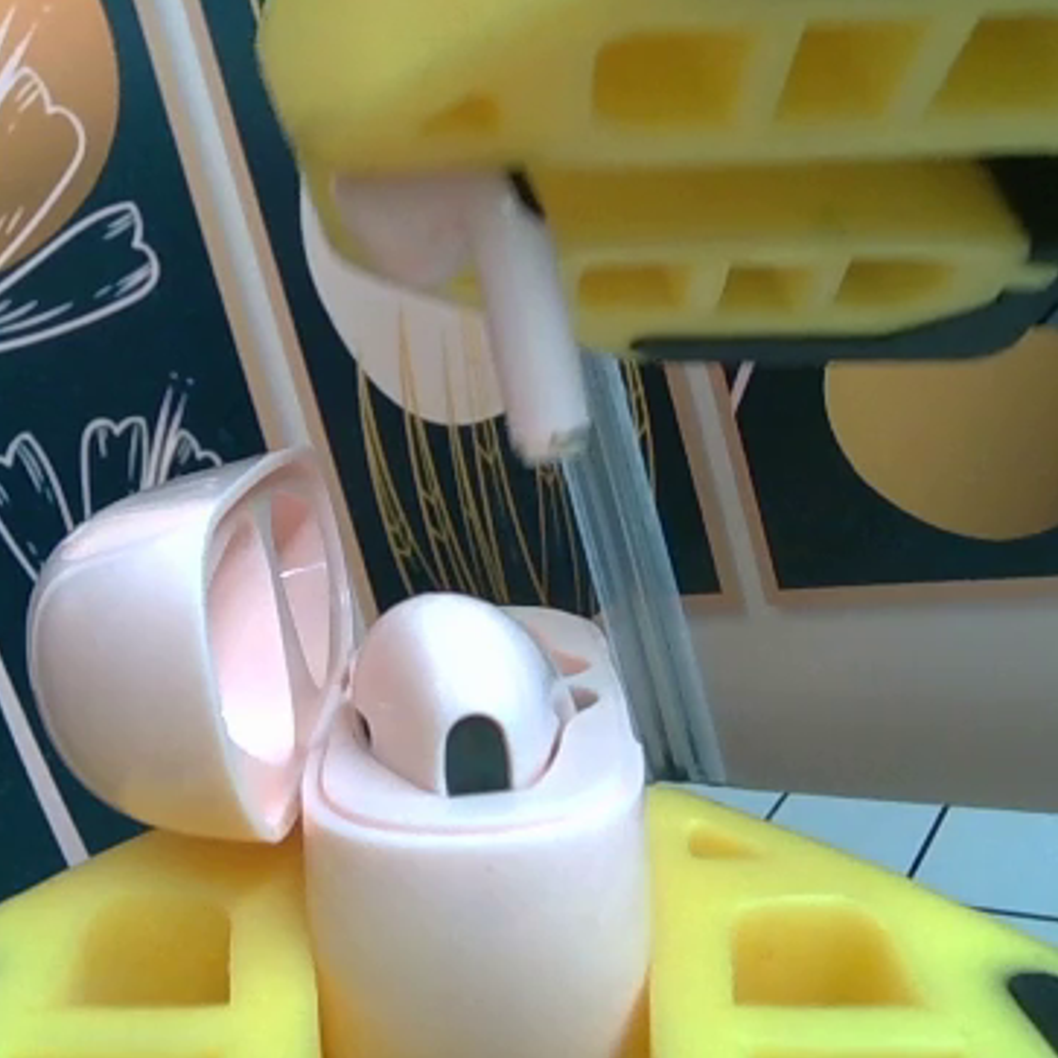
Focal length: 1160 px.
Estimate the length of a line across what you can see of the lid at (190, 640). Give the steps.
Physical span ≈ 2.2 cm
Edges: (190, 476), (190, 832)
Span in the image = 832 - 476 = 356 px
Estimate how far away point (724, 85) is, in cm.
7.9
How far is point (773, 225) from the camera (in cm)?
9.9
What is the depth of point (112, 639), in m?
0.066
